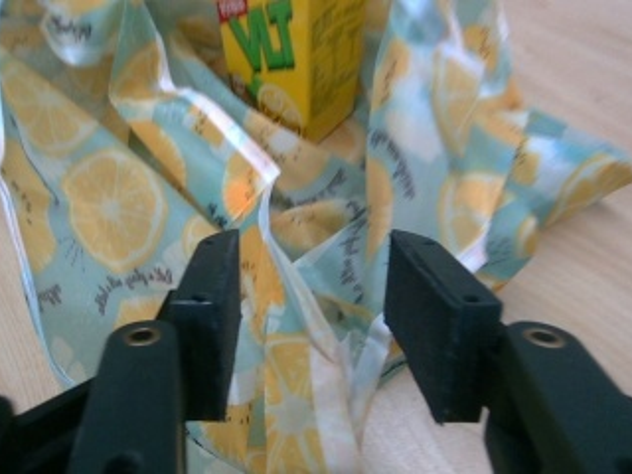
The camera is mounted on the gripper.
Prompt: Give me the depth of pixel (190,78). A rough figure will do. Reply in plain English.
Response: It's about 217 millimeters away.

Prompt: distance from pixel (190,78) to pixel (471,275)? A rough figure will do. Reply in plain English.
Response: The distance is about 188 millimeters.

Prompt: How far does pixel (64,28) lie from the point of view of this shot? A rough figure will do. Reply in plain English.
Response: 180 millimeters from the camera.

